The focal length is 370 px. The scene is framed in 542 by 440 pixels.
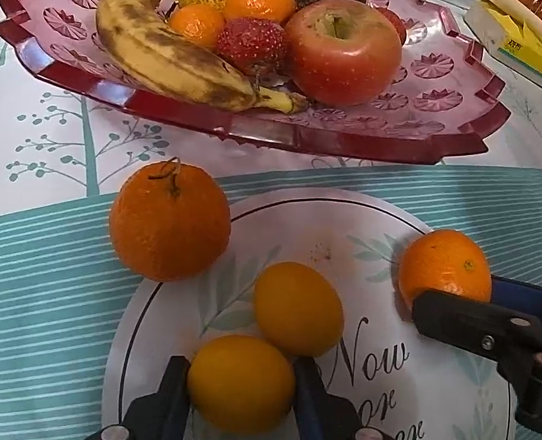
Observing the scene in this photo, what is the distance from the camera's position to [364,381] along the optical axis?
13.8cm

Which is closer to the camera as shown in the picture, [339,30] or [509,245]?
[339,30]

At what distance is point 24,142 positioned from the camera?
15.8 centimetres

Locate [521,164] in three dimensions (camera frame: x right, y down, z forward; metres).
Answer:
(0.221, -0.058, 0.264)

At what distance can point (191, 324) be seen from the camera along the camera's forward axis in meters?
0.133

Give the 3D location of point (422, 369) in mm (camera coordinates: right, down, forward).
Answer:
(71, 66, 147)

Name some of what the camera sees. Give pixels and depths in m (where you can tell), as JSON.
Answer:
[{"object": "apple", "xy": [343, 50], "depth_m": 0.166}, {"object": "big orange", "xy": [170, 222], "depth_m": 0.117}, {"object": "small yellow-orange citrus", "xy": [241, 383], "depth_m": 0.097}, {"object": "yellow tissue pack", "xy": [516, 44]}, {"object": "red glass fruit tray", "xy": [444, 135]}, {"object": "banana", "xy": [167, 52], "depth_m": 0.146}]

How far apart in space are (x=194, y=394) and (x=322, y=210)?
0.354ft

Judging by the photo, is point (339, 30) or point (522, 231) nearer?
point (339, 30)

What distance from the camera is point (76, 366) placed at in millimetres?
114

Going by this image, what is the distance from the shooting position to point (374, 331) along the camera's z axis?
151mm

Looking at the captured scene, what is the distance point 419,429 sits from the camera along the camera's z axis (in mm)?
132

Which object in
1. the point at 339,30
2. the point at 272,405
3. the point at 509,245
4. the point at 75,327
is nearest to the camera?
the point at 272,405

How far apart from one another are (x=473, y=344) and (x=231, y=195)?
12.0cm

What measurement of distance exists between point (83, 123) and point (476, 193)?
0.803 feet

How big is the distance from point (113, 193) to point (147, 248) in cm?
5.3

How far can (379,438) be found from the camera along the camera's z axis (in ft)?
0.236

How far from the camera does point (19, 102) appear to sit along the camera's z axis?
0.171 m
